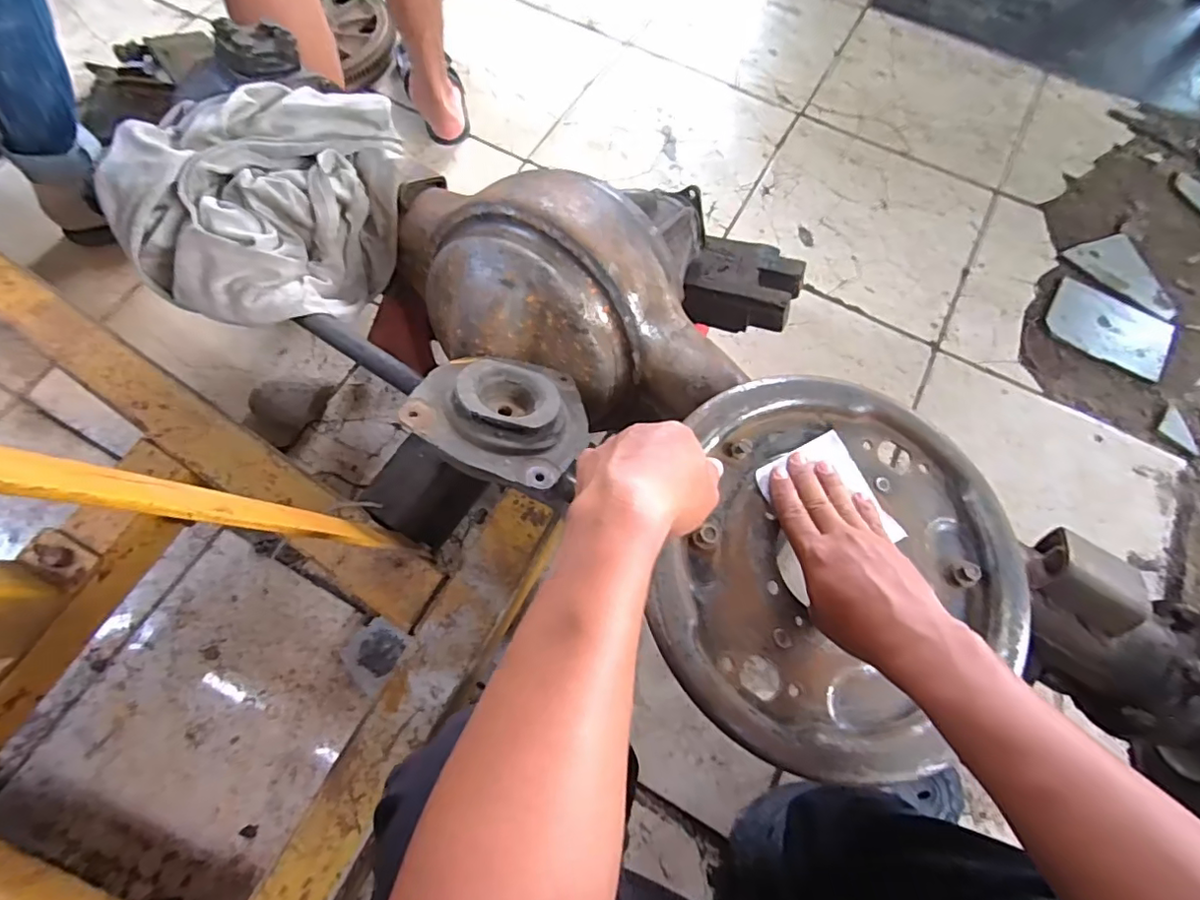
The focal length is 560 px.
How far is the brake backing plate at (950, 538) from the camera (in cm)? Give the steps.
Edge pixels: (831, 378), (831, 783)
Real span ≈ 31.0 cm
Apparent span = 783 - 378 = 405 px
Distance = focal length × real span / apparent span = 560 × 31.0 / 405 = 42.9 cm
